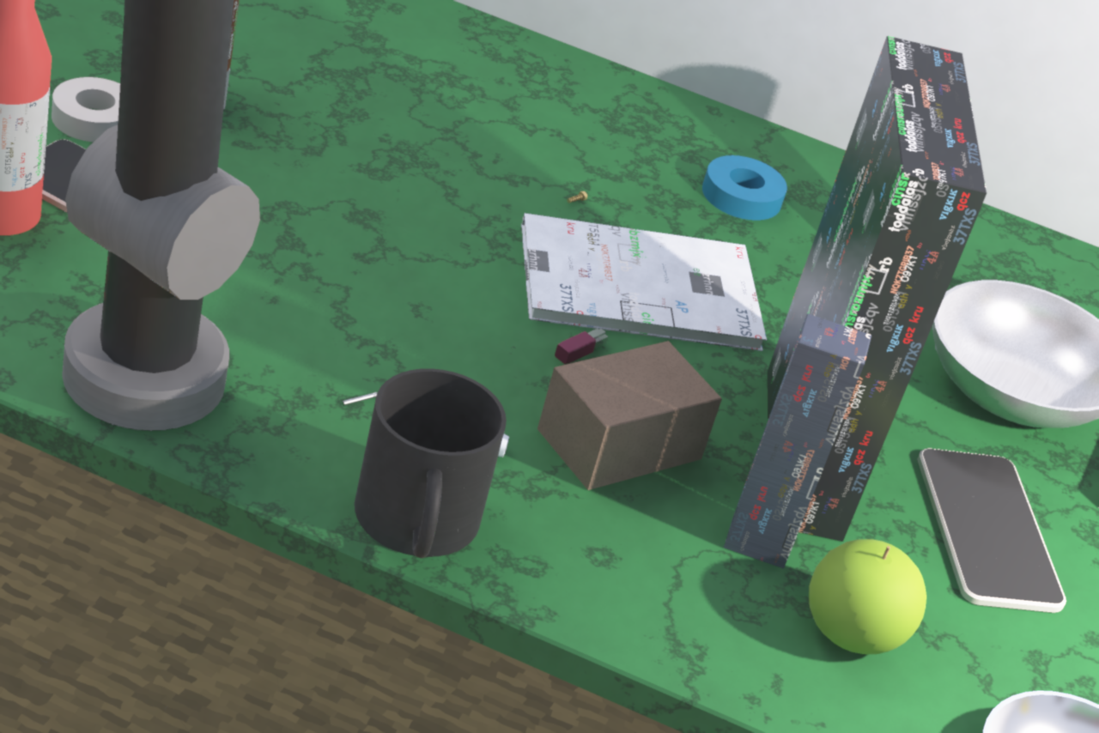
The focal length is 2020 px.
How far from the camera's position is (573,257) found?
1.622m

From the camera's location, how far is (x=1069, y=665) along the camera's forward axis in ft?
4.542

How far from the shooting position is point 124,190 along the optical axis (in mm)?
1284

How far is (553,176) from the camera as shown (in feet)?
5.687

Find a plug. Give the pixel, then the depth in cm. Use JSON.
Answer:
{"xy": [579, 345], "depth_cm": 152.9}

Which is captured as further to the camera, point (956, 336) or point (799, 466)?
point (956, 336)

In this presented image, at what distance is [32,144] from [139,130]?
25.4 centimetres

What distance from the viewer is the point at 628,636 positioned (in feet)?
4.317

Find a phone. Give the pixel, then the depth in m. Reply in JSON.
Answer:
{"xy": [990, 531], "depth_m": 1.467}

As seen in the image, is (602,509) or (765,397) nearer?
(602,509)

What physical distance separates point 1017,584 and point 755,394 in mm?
250

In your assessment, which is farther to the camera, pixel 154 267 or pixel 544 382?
pixel 544 382

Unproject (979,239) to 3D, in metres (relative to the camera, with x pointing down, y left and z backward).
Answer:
(-0.113, -0.384, -1.801)

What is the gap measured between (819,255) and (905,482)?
186mm

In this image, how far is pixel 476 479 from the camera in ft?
4.286

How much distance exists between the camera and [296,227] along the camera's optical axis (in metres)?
1.594

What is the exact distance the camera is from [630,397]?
1.416 metres

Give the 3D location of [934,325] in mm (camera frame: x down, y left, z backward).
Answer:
(-32, -304, -1591)

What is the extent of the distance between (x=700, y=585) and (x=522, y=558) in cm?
12.3
